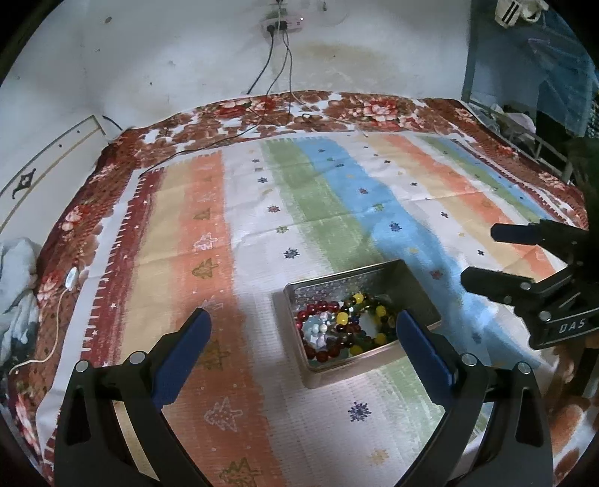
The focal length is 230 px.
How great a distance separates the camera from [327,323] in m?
0.251

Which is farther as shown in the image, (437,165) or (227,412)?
(437,165)

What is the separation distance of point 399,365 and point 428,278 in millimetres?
139

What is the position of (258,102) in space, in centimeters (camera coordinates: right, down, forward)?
(-19.8, -64.8, 87.1)

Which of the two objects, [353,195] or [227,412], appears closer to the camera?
[227,412]

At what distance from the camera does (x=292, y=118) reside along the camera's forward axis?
0.809m

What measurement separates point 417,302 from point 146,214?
532 millimetres

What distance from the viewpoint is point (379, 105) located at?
2.846 feet

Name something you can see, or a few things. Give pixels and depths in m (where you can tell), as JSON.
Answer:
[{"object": "white cord switch", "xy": [71, 279]}, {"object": "striped cloth", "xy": [337, 210], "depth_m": 0.418}, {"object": "metal tin", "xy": [417, 290], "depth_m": 0.225}, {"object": "floral blanket", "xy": [374, 111], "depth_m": 0.863}]

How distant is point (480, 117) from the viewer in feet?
2.893

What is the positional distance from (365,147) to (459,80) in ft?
3.873

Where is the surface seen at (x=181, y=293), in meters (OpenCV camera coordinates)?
(-0.171, 0.064, 0.287)

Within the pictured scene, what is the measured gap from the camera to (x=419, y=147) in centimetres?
68.2

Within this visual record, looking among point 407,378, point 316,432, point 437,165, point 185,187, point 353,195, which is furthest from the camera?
point 437,165

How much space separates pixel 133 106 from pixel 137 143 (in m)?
0.313

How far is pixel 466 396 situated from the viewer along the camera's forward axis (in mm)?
46

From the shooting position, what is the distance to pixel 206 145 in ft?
2.169

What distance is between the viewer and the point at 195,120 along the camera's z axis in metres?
0.797
